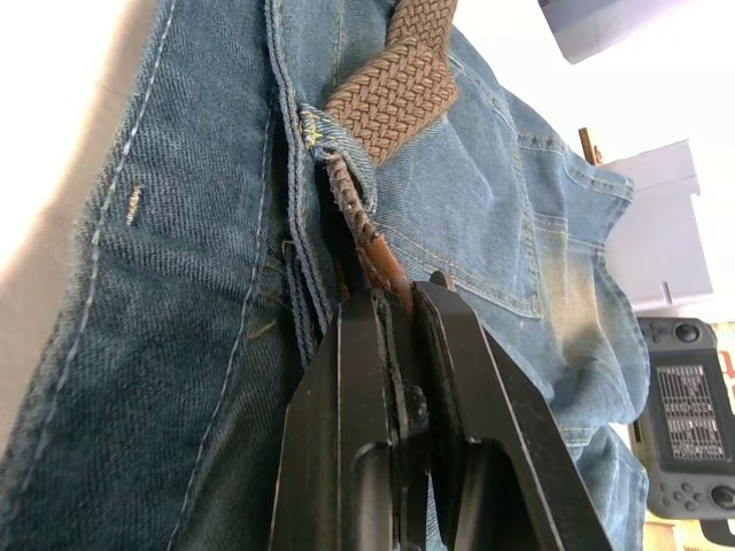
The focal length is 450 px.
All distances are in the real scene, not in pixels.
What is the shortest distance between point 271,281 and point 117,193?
3.5 centimetres

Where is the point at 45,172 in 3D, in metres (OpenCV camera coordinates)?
(-0.059, -0.017, 0.082)

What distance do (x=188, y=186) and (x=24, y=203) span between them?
28mm

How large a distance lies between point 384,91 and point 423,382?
4.29 inches

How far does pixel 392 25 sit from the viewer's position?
0.18 meters

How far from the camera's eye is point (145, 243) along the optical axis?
82 mm

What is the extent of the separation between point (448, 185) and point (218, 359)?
0.507ft

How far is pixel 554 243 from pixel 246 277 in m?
0.32

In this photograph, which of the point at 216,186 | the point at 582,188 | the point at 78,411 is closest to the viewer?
the point at 78,411

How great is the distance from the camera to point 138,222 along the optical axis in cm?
8.3

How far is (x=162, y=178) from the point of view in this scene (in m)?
0.09

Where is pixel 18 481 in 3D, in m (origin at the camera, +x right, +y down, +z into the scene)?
(-0.048, 0.030, 0.061)

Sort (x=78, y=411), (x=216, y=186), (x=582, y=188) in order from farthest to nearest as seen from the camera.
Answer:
(x=582, y=188) > (x=216, y=186) > (x=78, y=411)

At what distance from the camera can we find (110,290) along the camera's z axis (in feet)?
0.25

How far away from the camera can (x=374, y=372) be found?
2.47 inches

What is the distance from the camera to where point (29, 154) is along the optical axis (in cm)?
8.1

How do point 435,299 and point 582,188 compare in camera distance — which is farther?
point 582,188

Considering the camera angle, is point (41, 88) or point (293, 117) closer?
point (41, 88)

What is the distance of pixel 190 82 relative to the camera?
3.93 inches

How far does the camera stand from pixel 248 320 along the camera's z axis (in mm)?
95

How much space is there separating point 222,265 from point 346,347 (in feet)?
0.13

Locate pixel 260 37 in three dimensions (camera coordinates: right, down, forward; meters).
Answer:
(-0.028, -0.061, 0.118)

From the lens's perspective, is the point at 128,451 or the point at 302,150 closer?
the point at 128,451
